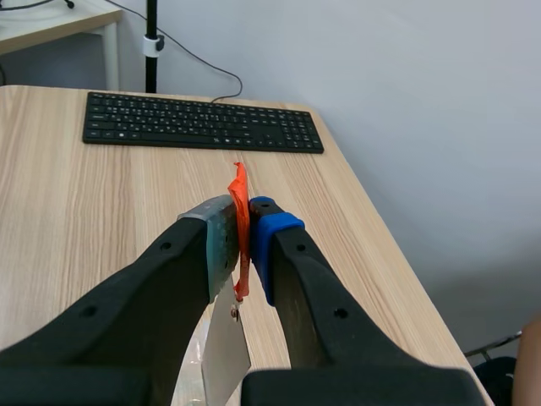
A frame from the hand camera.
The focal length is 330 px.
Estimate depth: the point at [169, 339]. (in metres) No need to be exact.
approximately 0.08 metres
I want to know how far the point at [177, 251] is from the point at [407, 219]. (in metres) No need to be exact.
approximately 0.81 metres
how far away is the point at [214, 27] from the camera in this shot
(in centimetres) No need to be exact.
approximately 72 centimetres
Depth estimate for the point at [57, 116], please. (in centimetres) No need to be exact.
approximately 51 centimetres
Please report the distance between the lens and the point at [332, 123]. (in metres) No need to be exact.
approximately 0.74 metres
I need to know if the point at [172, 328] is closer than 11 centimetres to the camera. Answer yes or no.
yes
